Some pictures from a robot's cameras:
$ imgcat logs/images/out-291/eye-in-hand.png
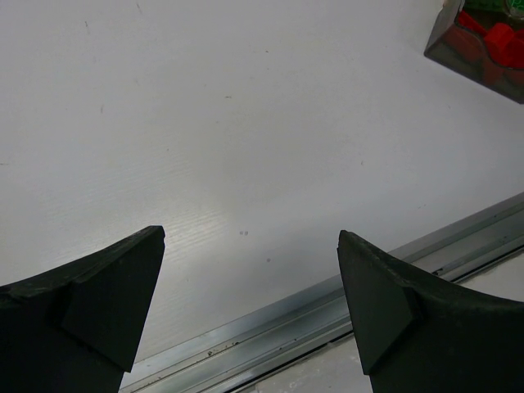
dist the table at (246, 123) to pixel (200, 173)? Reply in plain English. Taking depth into account, the table at (246, 123) and pixel (200, 173) are 8.0 cm apart.
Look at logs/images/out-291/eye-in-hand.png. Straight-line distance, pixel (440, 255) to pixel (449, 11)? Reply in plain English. The estimated distance from pixel (449, 11) to pixel (440, 255) is 29.7 cm.
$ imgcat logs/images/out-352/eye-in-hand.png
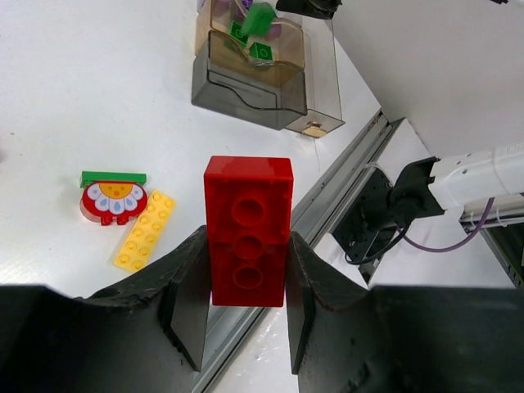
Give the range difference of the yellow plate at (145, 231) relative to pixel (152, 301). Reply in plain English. The yellow plate at (145, 231) sits deeper in the scene than pixel (152, 301), by 29.8 cm.
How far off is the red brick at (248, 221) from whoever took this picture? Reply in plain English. The red brick at (248, 221) sits 12.5 cm from the camera.
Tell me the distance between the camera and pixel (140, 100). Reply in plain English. The distance from the camera to pixel (140, 100) is 40.6 cm.
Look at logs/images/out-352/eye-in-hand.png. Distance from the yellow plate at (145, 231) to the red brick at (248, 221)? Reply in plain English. The estimated distance from the yellow plate at (145, 231) to the red brick at (248, 221) is 27.0 cm.
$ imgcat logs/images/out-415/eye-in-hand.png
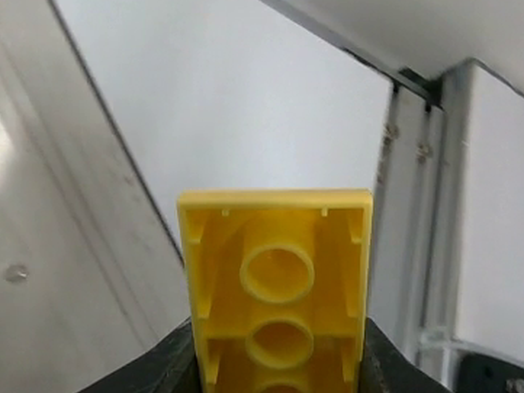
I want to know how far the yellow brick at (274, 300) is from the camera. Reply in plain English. The range from the camera to the yellow brick at (274, 300) is 10.9 cm.
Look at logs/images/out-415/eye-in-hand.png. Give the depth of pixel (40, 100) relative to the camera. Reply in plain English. The scene depth at pixel (40, 100) is 25.0 cm.
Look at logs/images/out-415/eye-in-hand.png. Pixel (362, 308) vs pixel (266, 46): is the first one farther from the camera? Nope
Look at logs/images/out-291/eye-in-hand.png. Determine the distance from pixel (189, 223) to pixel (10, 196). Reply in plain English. As the crow flies, pixel (189, 223) to pixel (10, 196) is 18.9 cm.
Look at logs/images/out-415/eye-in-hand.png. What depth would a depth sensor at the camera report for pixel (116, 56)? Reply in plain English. The camera is separated from pixel (116, 56) by 27.3 cm.
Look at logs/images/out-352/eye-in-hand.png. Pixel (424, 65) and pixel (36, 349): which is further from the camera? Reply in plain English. Comparing pixel (36, 349) and pixel (424, 65), the more distant object is pixel (424, 65).
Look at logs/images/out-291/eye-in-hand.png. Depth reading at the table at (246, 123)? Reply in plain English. Relative to the camera, the table at (246, 123) sits at a depth of 37.7 cm.
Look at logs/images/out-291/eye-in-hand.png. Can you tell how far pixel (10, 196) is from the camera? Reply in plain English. Pixel (10, 196) has a depth from the camera of 33.4 cm.
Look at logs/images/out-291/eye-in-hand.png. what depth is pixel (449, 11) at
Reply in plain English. The z-distance from the camera to pixel (449, 11) is 38.7 cm.
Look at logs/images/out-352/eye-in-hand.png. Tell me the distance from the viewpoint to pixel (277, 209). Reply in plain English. The depth of pixel (277, 209) is 12.4 cm.
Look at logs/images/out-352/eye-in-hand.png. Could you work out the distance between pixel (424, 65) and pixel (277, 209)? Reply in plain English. The estimated distance from pixel (277, 209) to pixel (424, 65) is 68.4 cm.
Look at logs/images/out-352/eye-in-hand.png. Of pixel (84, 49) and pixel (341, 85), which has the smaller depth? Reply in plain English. Of pixel (84, 49) and pixel (341, 85), the lower depth value goes to pixel (84, 49).
